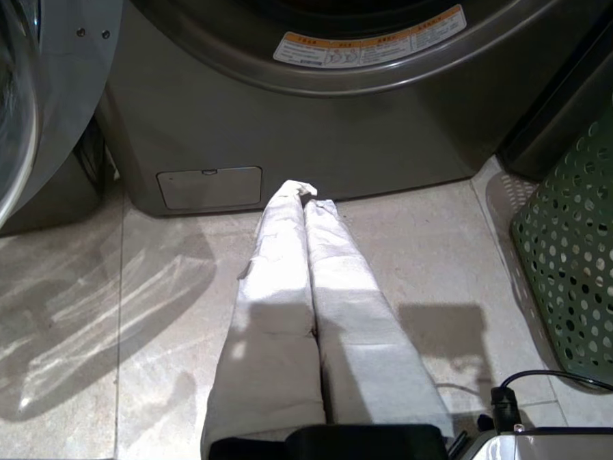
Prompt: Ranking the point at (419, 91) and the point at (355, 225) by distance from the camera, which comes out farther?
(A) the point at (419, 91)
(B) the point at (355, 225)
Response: B

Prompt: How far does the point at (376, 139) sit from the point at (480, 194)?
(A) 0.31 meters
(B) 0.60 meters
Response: A

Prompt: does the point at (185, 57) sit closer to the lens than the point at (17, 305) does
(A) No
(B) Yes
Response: B

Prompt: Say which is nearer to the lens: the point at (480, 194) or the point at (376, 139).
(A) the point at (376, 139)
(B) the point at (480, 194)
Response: A

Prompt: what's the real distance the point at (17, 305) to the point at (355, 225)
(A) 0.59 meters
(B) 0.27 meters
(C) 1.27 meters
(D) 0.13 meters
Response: A

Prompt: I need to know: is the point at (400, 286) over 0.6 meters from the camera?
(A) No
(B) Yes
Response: B

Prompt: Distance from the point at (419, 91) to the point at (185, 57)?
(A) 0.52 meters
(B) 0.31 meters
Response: B

